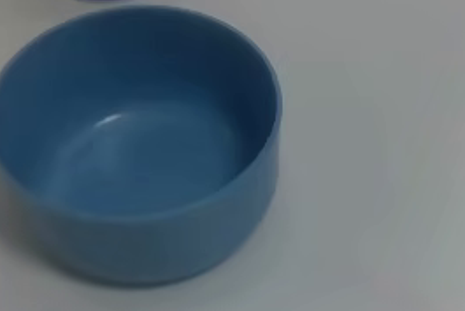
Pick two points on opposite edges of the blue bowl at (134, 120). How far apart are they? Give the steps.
Physical size ≈ 12.0 cm
Opposite edges: (133, 7), (133, 283)
Apparent size = 283 - 7 = 276 px
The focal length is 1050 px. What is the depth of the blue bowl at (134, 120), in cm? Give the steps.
Depth = focal length × physical size / apparent size = 1050 × 12.0 / 276 = 45.7 cm
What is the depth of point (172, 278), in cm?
42.9
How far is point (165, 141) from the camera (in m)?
0.48
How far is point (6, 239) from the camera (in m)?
0.45
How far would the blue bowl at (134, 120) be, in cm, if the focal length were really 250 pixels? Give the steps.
Depth = focal length × physical size / apparent size = 250 × 12.0 / 276 = 10.9 cm
